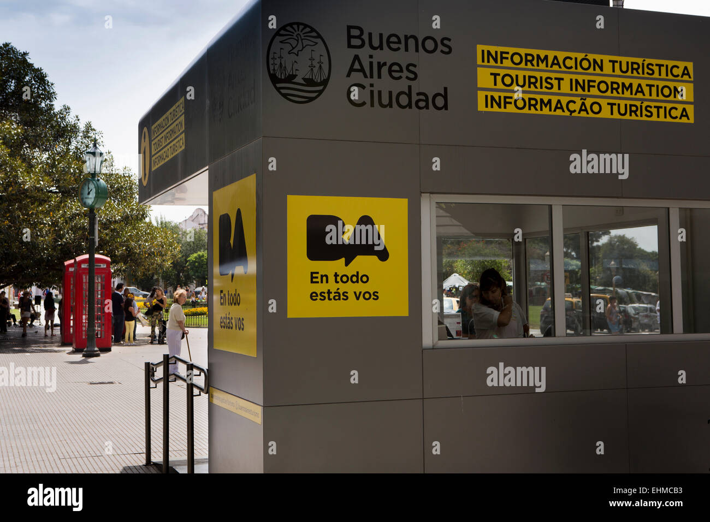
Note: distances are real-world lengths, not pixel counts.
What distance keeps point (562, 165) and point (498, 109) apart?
0.73 meters

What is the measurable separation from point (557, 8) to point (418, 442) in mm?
3759

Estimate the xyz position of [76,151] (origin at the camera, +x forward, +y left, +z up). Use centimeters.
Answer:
(2864, 1068, 420)

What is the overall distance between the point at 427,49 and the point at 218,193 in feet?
6.98

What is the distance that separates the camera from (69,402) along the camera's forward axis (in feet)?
41.7

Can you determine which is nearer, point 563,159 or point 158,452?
point 563,159

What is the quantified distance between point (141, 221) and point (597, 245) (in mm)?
24136

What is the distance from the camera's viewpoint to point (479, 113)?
6008 millimetres

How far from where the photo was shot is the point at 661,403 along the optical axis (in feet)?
21.1

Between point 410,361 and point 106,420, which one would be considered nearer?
point 410,361

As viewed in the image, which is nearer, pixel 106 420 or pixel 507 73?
pixel 507 73

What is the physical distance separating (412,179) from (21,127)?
2366 centimetres

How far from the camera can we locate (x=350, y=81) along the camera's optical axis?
560 centimetres

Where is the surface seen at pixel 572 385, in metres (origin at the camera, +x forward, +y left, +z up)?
(6.15, -1.79, -1.03)

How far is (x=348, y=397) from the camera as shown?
18.0 feet

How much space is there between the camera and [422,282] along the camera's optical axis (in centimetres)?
580

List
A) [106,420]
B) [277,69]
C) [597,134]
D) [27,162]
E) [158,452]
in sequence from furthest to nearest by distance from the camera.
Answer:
[27,162], [106,420], [158,452], [597,134], [277,69]

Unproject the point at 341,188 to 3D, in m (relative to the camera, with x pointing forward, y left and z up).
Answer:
(5.54, 0.10, 0.54)

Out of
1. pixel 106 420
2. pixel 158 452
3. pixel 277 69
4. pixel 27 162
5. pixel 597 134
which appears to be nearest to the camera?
pixel 277 69

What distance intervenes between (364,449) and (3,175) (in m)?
21.4

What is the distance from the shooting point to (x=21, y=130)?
25.6 meters

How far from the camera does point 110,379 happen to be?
15797 mm

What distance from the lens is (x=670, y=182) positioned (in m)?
6.57
